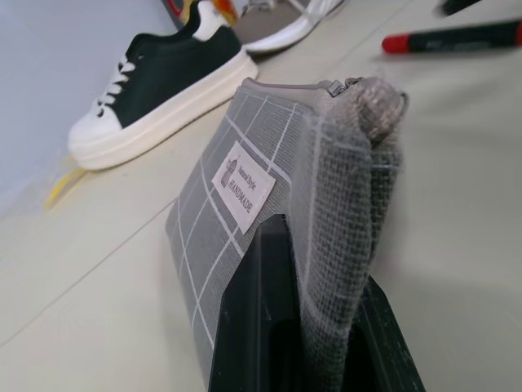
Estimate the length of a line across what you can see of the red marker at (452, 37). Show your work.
True size ≈ 1.9 cm
Endpoints: (451, 28), (454, 51)
Size in the image = sqrt((454 - 451)^2 + (51 - 28)^2) = 23 px
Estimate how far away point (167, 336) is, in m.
0.160
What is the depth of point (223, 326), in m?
0.061
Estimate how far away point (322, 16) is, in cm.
51.8
